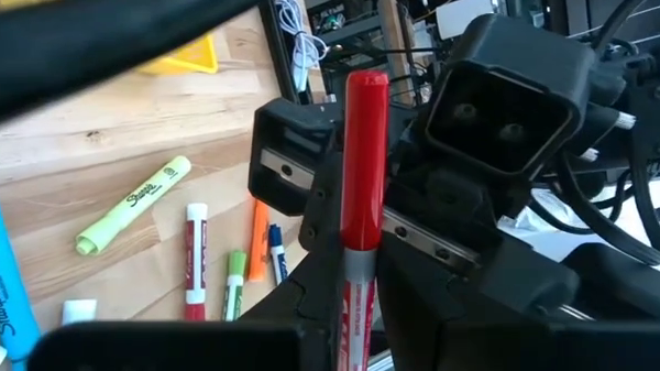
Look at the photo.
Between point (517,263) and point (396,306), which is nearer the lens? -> point (396,306)
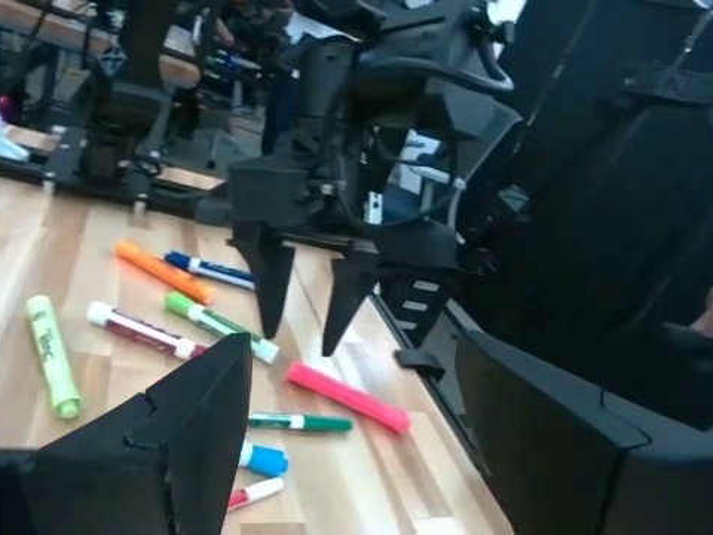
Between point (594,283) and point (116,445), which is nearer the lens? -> point (116,445)
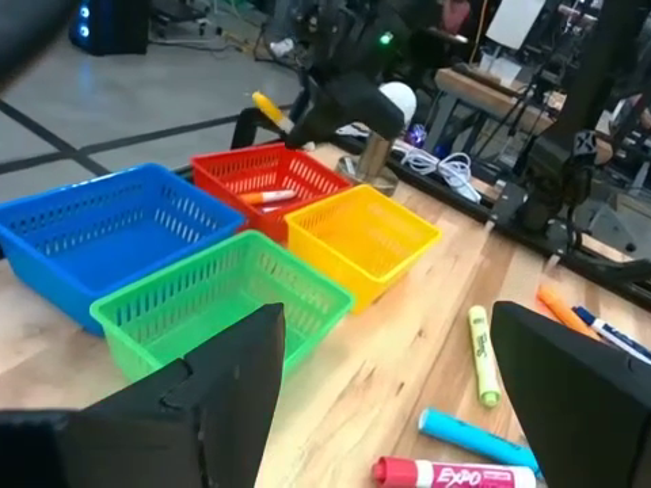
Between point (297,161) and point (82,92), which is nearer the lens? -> point (297,161)
